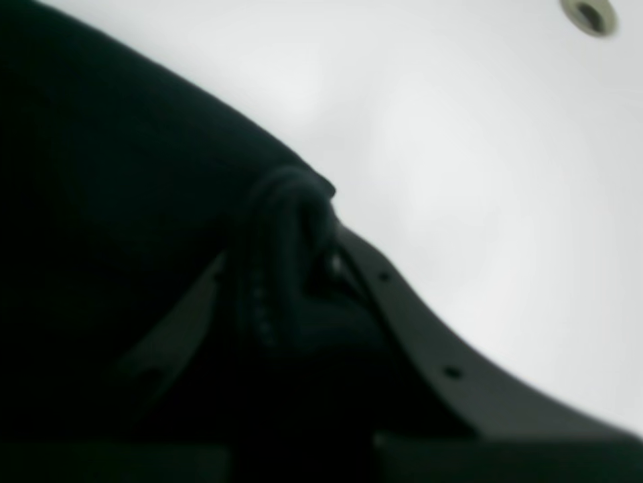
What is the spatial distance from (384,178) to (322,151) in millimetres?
50

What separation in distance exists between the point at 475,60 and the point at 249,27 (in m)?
0.201

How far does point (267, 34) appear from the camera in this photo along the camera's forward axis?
10.70 inches

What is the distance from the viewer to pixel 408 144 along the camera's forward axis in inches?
11.27

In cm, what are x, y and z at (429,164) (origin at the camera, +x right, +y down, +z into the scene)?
(8.3, -5.9, 28.7)

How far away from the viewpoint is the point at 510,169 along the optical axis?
1.022 feet

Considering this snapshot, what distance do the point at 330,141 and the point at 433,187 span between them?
85 mm

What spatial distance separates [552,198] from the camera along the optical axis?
0.316 m

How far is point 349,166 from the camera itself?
26.4cm

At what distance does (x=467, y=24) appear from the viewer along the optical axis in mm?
345

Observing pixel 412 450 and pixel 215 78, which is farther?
pixel 215 78

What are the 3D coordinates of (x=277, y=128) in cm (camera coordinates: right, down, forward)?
(-3.1, -7.8, 25.3)

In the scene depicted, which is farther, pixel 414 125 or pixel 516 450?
pixel 414 125

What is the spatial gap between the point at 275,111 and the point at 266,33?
0.220 feet

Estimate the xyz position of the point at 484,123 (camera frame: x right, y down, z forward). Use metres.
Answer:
(0.137, -0.099, 0.316)

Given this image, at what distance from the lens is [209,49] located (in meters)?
0.254

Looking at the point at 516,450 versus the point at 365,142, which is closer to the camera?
the point at 516,450

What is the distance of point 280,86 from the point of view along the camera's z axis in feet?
0.862

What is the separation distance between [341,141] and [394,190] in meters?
0.052

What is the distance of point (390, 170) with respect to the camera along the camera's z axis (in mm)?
274

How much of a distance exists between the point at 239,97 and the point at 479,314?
0.225 m
